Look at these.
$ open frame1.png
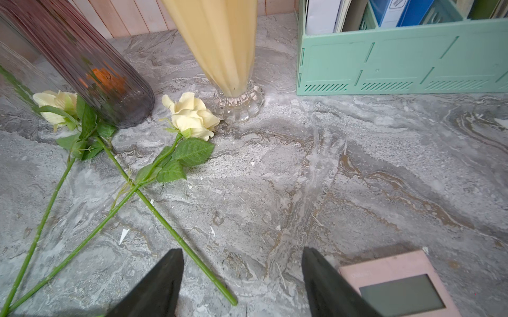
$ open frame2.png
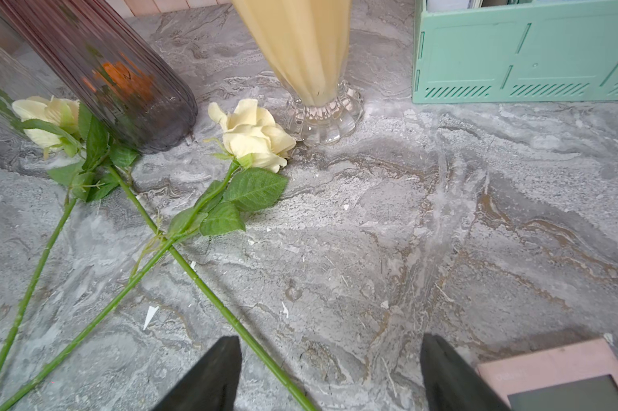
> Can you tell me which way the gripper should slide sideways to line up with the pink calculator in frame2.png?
Right
